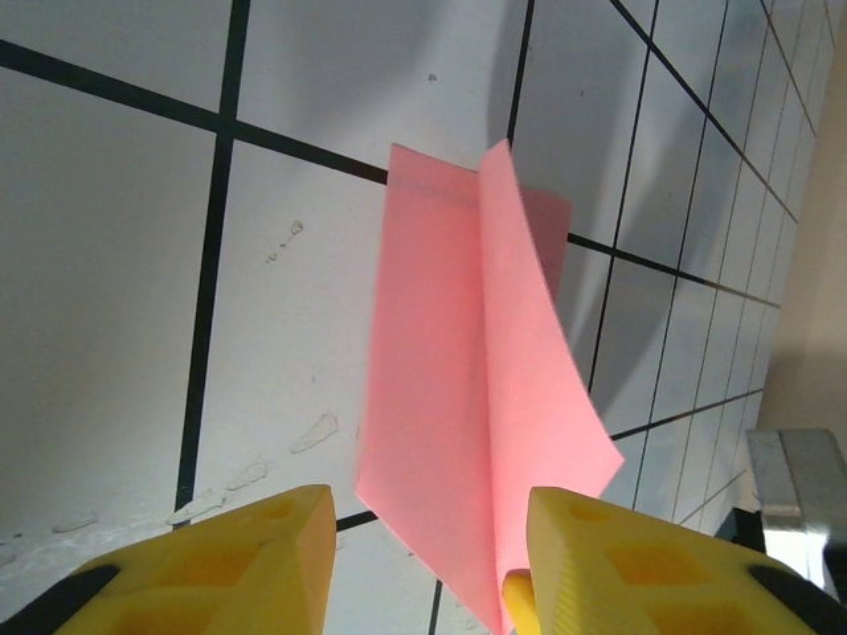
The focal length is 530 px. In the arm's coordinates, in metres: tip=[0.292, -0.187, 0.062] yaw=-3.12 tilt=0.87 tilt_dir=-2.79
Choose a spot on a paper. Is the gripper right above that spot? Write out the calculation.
Paper: pixel (481, 416)
Going straight down, the gripper lands at: (267, 429)
Error right in the picture ≈ 0.087 m
Error up in the picture ≈ -0.023 m (as if seen from straight overhead; perspective puts the point's pixel above the landing spot)
Picture right, in the arm's axes = (cos(yaw), sin(yaw)) = (cos(-3.12), sin(-3.12)) = (-1.000, -0.022)
Picture up, in the arm's axes = (-sin(yaw), cos(yaw)) = (0.022, -1.000)
Move = error right · picture right + error up · picture up = 0.087 · (-1.000, -0.022) + (-0.023) · (0.022, -1.000) = (-0.088, 0.021) m
Goal = tip + move = (0.292, -0.187) + (-0.088, 0.021) = (0.204, -0.166) m
Length of the move = √((-0.088)² + 0.021²) = 0.090 m
Lined up (within 0.02 m)? 0.090 ≥ 0.02, so no
